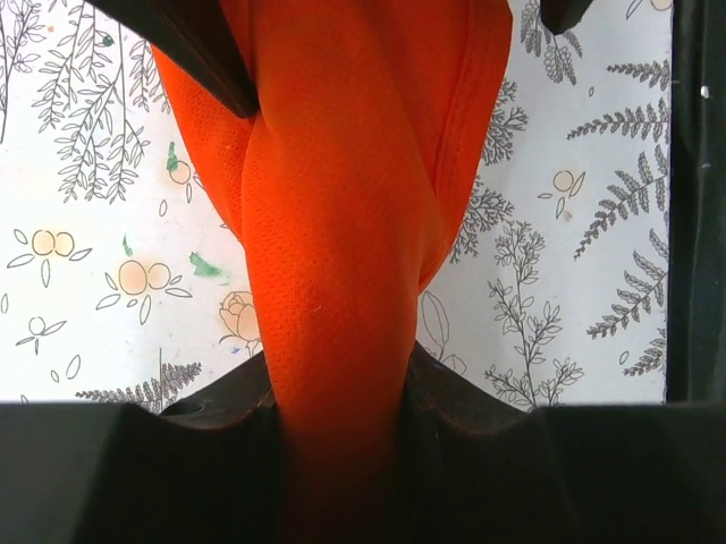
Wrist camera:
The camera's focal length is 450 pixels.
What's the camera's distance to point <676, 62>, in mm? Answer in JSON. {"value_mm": 159}
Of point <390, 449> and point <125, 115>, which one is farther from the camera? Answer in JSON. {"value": "point <125, 115>"}
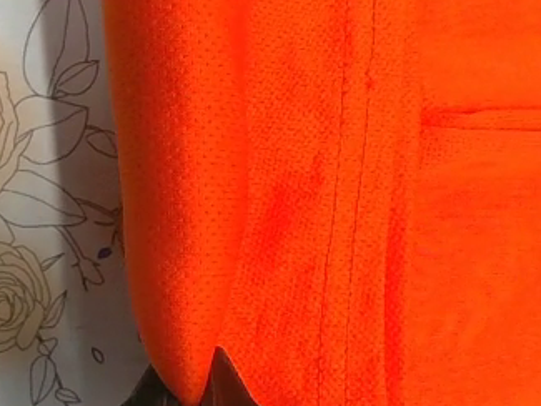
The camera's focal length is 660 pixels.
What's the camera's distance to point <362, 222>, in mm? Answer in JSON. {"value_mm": 162}
